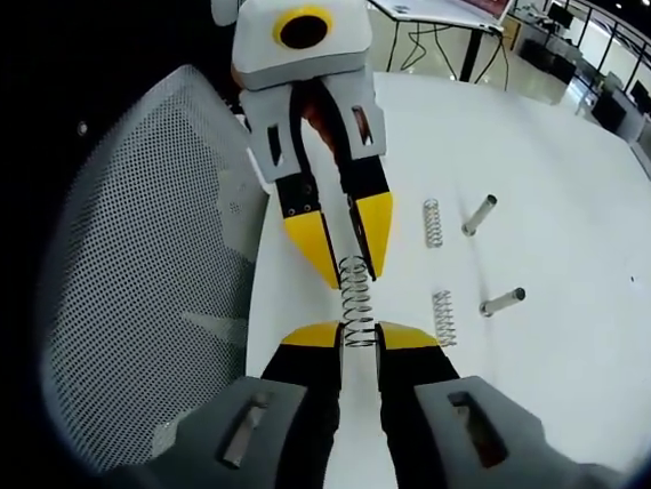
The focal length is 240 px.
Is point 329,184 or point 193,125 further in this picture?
point 329,184

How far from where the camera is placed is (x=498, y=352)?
0.17 m

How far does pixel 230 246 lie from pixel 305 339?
17.7cm

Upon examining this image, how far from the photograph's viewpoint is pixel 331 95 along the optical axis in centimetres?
12.4

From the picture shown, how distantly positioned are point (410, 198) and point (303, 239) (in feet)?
0.60

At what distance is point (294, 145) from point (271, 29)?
68mm

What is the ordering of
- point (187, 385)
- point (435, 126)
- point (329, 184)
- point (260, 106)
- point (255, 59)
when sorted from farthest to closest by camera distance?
point (435, 126) > point (329, 184) > point (187, 385) > point (260, 106) > point (255, 59)

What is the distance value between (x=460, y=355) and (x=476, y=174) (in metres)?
0.25

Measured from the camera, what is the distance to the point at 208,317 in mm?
207

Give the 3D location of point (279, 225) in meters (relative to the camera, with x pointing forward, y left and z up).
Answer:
(0.263, 0.051, 0.020)

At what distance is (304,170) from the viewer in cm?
13.4

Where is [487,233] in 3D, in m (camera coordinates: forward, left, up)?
(0.241, -0.190, 0.010)

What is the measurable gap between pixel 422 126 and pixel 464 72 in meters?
0.56

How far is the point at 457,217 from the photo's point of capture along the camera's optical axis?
254 mm

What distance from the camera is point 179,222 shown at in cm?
18.9

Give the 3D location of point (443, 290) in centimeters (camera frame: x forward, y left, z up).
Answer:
(21.4, -11.4, -4.7)

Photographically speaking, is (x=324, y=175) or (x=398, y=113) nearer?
(x=324, y=175)

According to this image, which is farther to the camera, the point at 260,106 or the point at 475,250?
the point at 475,250

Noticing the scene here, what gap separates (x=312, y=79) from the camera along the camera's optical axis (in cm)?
12.8

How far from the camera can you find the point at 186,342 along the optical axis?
0.18 m

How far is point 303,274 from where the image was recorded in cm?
23.4

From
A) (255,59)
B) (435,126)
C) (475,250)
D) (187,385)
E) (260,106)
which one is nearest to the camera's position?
(255,59)

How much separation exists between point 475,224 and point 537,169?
24.3cm
